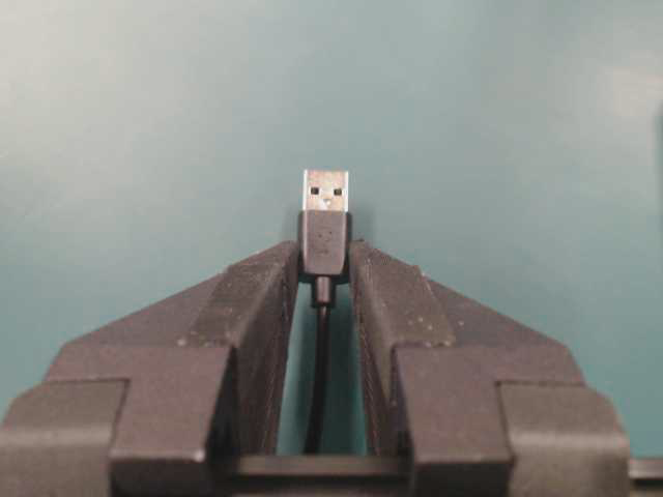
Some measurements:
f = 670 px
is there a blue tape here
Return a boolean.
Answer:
false
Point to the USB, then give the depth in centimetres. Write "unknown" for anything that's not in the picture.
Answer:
x=326, y=193, 16.9 cm
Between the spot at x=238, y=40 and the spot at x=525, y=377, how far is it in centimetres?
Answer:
13.7 cm
